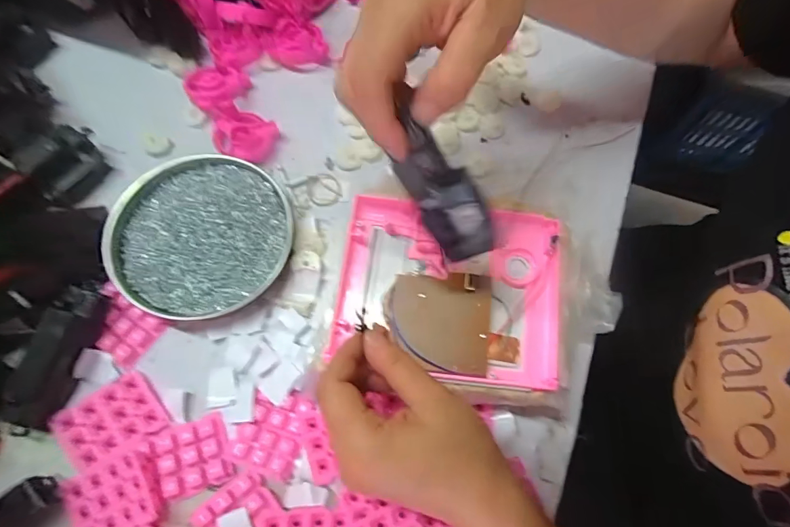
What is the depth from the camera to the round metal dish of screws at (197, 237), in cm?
32.6
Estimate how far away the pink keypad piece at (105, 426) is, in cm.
29.1
